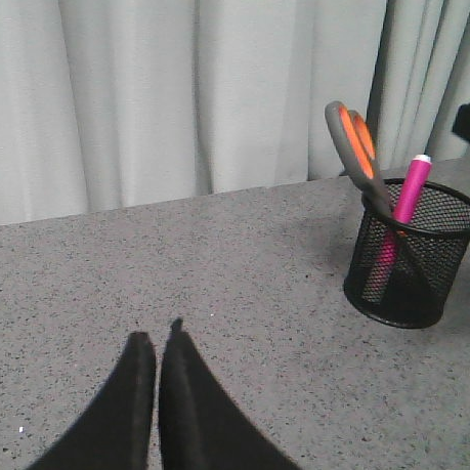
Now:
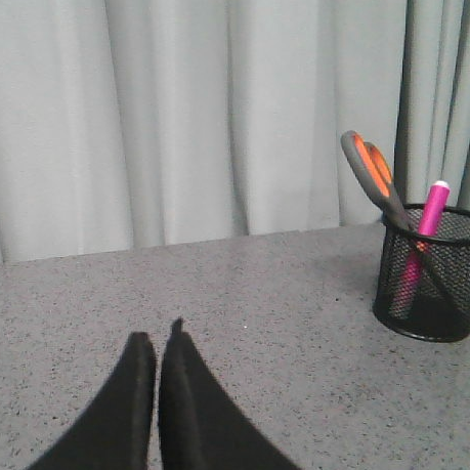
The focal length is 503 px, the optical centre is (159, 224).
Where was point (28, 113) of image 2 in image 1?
out of view
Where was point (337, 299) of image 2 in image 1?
[307, 276]
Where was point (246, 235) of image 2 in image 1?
[210, 192]
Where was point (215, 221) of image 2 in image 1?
[177, 179]
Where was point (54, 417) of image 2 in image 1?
[4, 446]
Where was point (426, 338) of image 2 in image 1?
[398, 324]
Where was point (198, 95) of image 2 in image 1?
[158, 39]
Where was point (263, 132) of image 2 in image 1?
[232, 81]
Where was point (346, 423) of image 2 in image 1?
[320, 437]
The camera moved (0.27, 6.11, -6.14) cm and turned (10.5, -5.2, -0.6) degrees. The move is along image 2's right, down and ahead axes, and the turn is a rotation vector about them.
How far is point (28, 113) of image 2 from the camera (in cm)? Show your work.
Same point in image 1: out of view, so can't triangulate
Estimated depth ≈ 56.5 cm
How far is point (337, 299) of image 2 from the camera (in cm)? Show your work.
Same point in image 1: (307, 276)
Lens distortion: small
Corrected for the turn = (307, 276) rotated by (-10.5, 5.2, 0.6) degrees = (364, 377)
Parallax in y = 377 - 299 = 78 px
Pixels from centre = 377 - 224 = 153 px
Depth = (focal length × move down - pixels from centre × move ahead) / parallax = (503 × 6.11 - 153 × (-6.14)) / 78 = (3073.33 - (-939.42)) / 78 = 4012.75 / 78 = 51.4 cm
